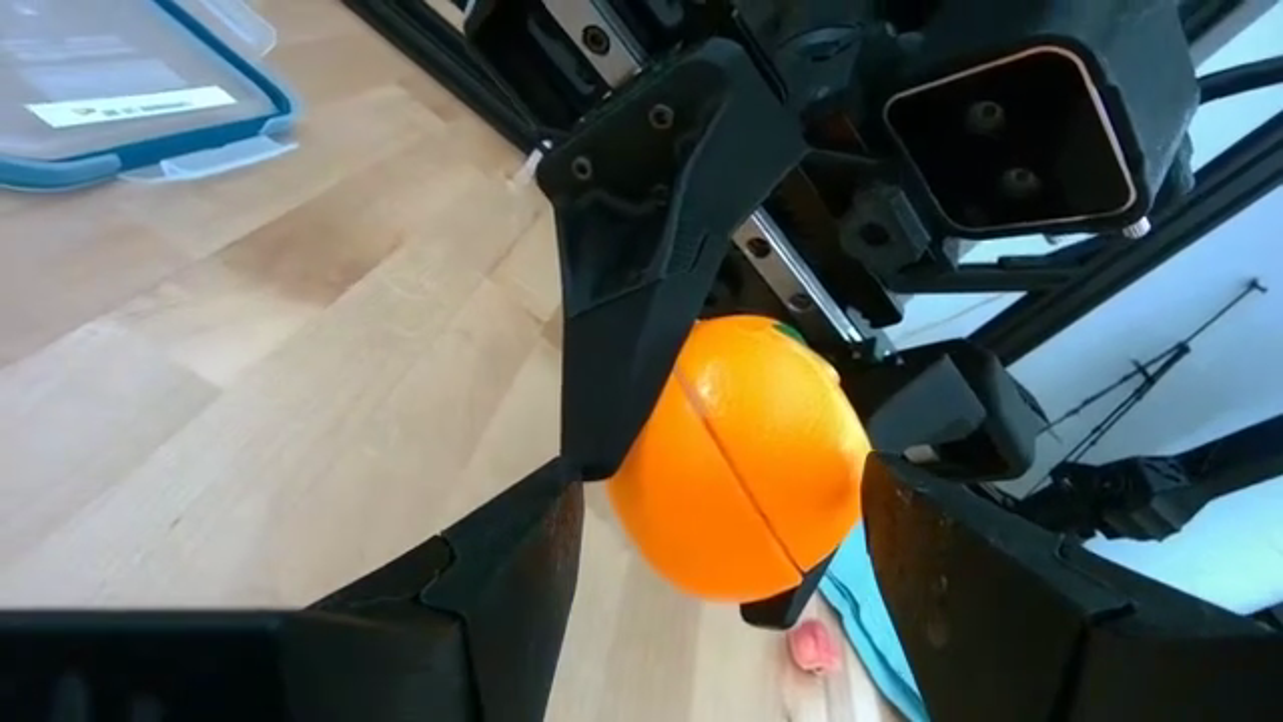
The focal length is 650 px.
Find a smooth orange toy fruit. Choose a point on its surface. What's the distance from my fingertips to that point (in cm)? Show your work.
Where the fingertips would meet: pixel (707, 481), depth ~ 11.0 cm
Smooth orange toy fruit: pixel (732, 488), depth ~ 11.4 cm
Forward = object depth - fingertip depth = 11.4 - 11.0 = 0.4 cm
Right of the fingertips ~ 0.5 cm
Down from the fingertips ~ 0.2 cm
Total distance = sqrt(forward**2 + right**2 + down**2) = sqrt(0.4**2 + 0.5**2 + 0.2**2) = 0.7 cm
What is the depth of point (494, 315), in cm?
38.0
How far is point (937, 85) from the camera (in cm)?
14.1
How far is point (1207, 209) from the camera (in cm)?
48.4
